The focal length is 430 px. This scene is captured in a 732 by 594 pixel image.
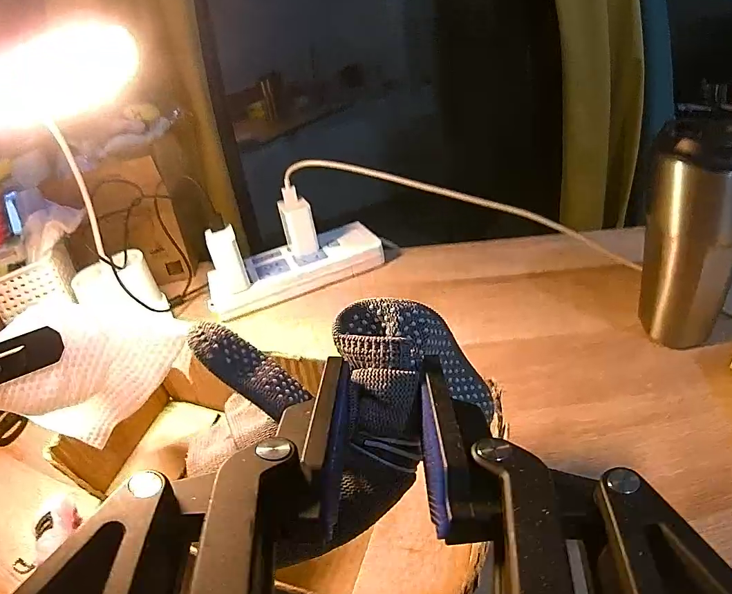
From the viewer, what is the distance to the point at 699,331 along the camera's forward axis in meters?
0.256

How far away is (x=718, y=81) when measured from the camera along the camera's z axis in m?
0.906

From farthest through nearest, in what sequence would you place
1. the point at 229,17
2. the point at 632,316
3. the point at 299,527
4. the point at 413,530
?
1. the point at 229,17
2. the point at 632,316
3. the point at 413,530
4. the point at 299,527

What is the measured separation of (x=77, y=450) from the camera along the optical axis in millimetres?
229

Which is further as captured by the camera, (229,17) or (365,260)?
(229,17)

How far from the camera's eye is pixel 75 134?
1.390 feet

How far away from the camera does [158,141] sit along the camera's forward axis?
443mm

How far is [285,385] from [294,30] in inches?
28.73

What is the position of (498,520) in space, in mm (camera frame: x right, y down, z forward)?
(23, 41, 66)

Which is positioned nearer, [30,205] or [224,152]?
[30,205]

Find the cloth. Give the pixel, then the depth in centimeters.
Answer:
(97, 365), 18.2 centimeters

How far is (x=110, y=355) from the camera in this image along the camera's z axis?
18.9 centimetres

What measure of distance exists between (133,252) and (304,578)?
376 mm

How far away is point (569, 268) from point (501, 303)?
9.1cm

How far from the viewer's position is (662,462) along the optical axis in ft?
0.670

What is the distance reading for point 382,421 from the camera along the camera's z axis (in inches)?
4.48

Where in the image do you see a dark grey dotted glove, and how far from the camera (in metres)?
[388, 337], 0.125 metres

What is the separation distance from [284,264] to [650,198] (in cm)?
35.2

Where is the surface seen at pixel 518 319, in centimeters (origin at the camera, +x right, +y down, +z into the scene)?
(13.0, 2.1, 35.0)
